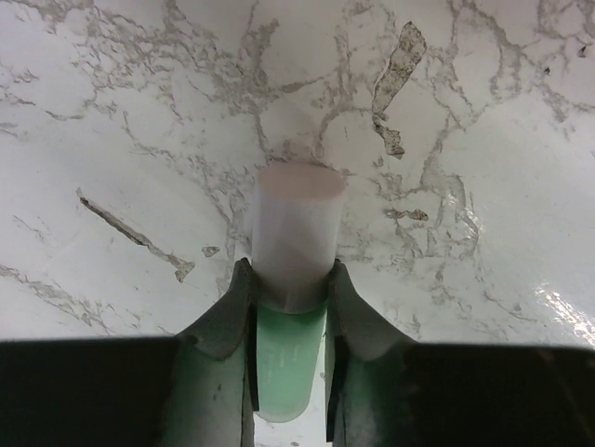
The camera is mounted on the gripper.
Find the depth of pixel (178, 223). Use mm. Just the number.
161
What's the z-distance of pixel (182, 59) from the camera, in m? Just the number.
0.124
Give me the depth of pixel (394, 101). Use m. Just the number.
0.116
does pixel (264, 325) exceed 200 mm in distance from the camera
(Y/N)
N
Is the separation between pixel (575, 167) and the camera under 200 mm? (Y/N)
Y
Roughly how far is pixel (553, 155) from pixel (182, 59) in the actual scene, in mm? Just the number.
125
